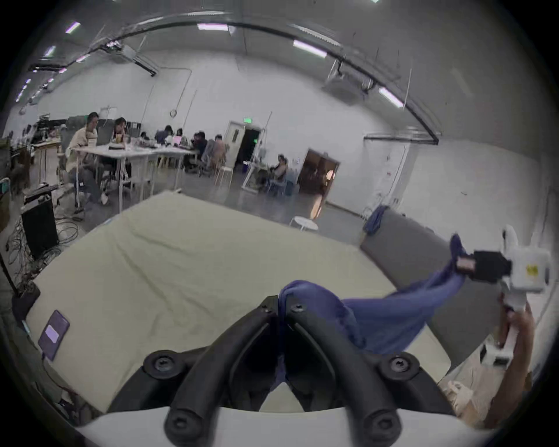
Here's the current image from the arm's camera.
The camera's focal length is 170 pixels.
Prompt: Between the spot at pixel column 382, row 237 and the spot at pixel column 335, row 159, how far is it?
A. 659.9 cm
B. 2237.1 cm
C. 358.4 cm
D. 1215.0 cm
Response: A

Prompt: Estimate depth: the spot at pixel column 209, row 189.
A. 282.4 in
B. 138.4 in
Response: B

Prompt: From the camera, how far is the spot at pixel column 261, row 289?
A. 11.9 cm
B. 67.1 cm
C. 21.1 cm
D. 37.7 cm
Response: B

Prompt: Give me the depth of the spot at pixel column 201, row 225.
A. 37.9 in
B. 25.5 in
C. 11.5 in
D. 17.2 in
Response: A

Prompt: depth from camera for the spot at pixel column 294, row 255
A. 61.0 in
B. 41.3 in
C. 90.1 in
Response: B

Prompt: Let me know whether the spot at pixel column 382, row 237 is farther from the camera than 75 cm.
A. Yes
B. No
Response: A

